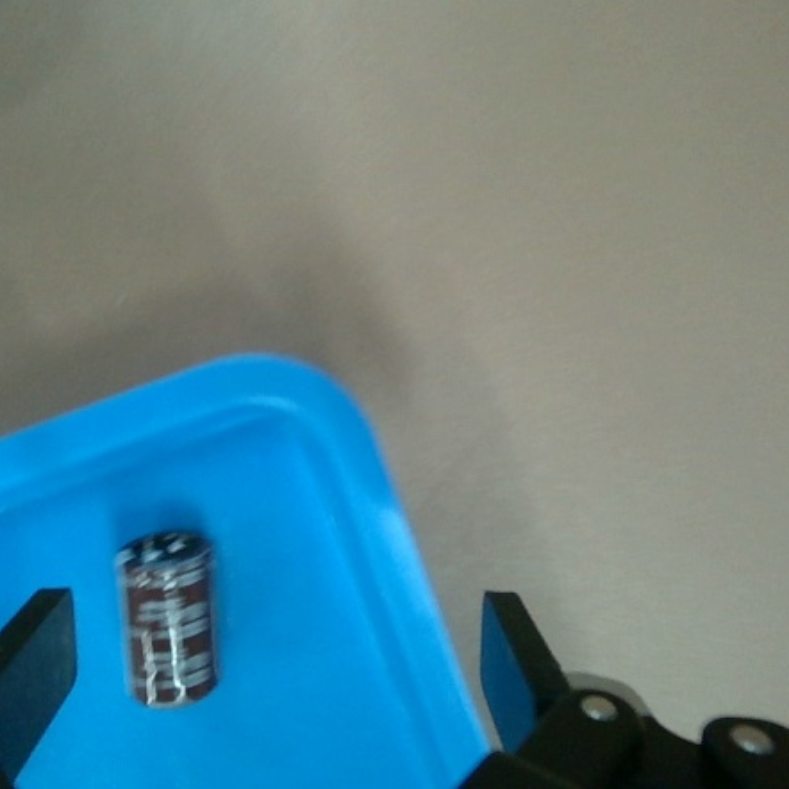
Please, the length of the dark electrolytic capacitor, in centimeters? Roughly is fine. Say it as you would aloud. five centimetres
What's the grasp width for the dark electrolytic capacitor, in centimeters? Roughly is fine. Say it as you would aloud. three centimetres
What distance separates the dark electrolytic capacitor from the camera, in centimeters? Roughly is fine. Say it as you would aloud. twenty-one centimetres
